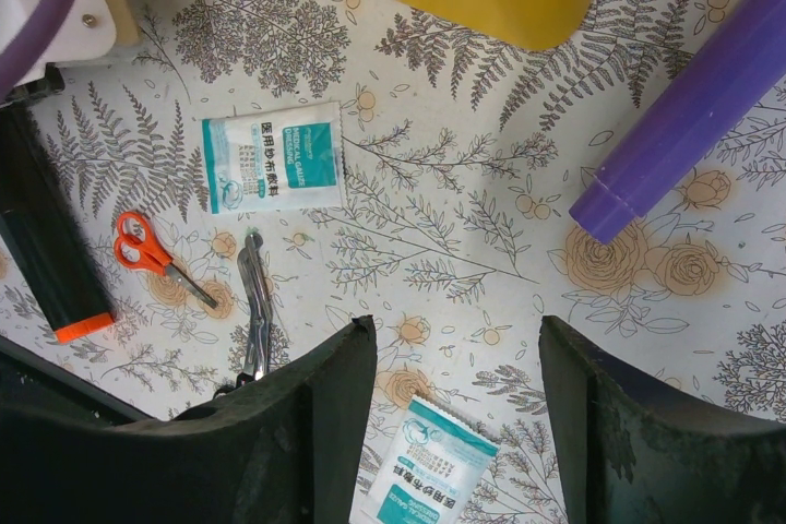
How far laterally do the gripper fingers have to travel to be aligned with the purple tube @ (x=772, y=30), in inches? Right by 4.8 in
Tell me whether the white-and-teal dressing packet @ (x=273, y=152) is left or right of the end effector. Left
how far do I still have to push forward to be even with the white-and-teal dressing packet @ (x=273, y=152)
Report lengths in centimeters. 15.3 cm
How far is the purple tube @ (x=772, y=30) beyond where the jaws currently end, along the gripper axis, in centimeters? 10.5 cm
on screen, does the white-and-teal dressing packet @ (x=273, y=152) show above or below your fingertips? Above
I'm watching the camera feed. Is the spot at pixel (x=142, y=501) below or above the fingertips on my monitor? Below
